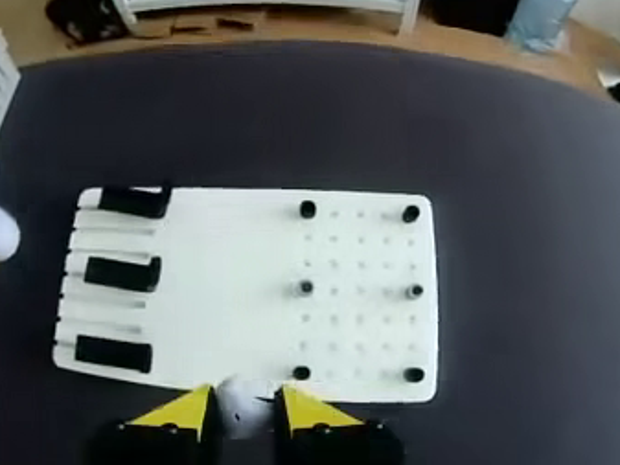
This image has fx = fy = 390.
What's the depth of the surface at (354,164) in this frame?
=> 32.1 cm.
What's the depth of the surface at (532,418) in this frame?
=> 25.5 cm.
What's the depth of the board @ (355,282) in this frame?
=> 28.3 cm.
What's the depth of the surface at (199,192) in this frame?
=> 30.3 cm.
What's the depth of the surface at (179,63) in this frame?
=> 36.1 cm.
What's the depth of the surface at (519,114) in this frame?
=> 35.2 cm.
